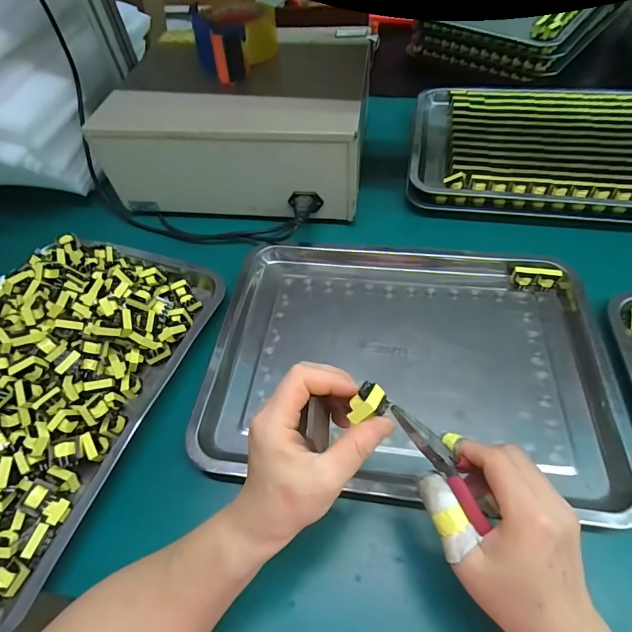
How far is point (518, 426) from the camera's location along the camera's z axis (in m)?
0.37

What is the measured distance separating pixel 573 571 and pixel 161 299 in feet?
1.40

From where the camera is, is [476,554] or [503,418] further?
[503,418]

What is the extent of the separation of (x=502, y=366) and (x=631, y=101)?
1.653 ft

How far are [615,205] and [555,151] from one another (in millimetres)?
107

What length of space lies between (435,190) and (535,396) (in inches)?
11.47

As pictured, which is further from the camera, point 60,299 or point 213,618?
point 60,299

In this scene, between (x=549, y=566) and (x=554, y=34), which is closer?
(x=549, y=566)

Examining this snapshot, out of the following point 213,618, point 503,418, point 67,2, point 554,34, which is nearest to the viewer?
point 213,618

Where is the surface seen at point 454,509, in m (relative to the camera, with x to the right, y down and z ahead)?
(0.084, 0.118, 0.238)

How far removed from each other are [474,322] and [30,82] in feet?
2.09

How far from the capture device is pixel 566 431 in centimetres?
36.1

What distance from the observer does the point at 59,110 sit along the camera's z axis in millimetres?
527

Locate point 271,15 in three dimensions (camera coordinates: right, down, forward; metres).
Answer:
(-0.060, -0.402, 0.522)

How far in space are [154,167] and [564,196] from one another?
54.0cm

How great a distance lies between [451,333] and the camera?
43.6 cm

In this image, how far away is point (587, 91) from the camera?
0.61 metres

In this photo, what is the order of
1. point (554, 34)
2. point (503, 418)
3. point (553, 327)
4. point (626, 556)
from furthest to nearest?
point (554, 34), point (553, 327), point (503, 418), point (626, 556)

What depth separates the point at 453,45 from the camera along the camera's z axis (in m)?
0.73

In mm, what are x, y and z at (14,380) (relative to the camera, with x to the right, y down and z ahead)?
(-275, 59, 356)

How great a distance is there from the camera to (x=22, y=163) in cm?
49.7

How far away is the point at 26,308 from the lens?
380mm

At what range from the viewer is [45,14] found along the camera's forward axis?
51.0cm
